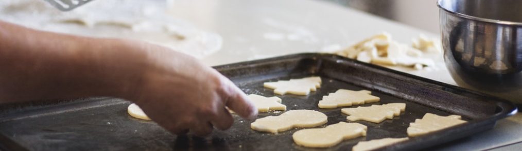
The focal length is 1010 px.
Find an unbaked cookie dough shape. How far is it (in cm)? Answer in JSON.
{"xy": [290, 121], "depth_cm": 117.6}
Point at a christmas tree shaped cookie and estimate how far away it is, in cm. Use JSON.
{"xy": [374, 112], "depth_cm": 121.8}
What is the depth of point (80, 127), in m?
1.152
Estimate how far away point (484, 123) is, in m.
1.122
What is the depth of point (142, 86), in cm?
101.1
